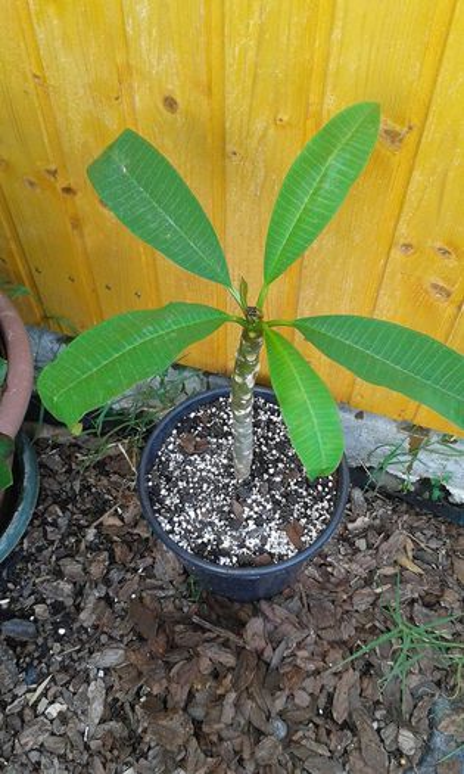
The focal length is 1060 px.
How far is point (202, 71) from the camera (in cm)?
102.7
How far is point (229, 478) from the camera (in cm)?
126.5
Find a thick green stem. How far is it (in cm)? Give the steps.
Position in the image: (245, 394)
Edge pixels: (239, 479), (251, 310)
Size in pixels = √((251 - 239)² + (479 - 310)²) = 169 px
Actual size ≈ 17.3 cm
Depth = focal length · actual size / size in pixels = 1060 · 17.3 / 169 = 108.5 cm
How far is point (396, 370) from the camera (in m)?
0.915
